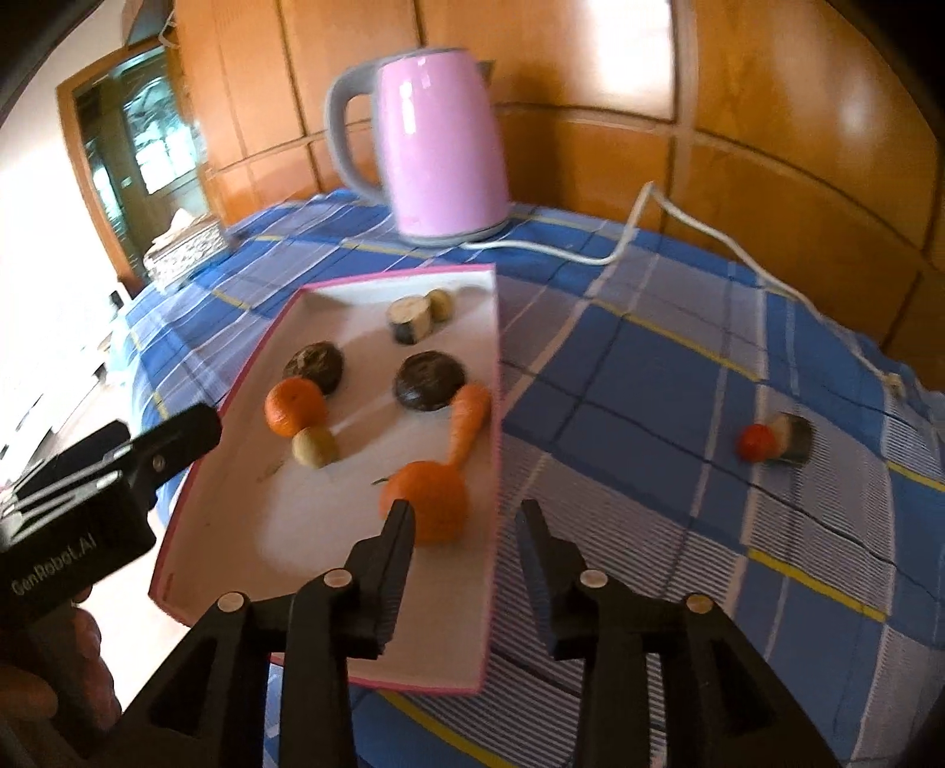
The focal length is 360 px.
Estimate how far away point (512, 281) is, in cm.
31.8
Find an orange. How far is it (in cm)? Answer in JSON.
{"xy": [293, 406], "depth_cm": 19.8}
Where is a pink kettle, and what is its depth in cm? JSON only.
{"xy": [441, 163], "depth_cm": 31.3}
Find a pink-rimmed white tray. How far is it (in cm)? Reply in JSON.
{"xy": [257, 523], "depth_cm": 18.3}
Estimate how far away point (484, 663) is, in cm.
10.8
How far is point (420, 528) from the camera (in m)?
0.148
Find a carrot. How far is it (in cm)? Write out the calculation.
Position in the image: (471, 403)
Edge pixels: (448, 452), (480, 384)
Apparent size = sqrt((480 - 448)^2 + (452 - 384)^2) = 75 px
Real size ≈ 4.3 cm
Distance = focal length * real size / apparent size = 360 * 4.3 / 75 = 20.6 cm
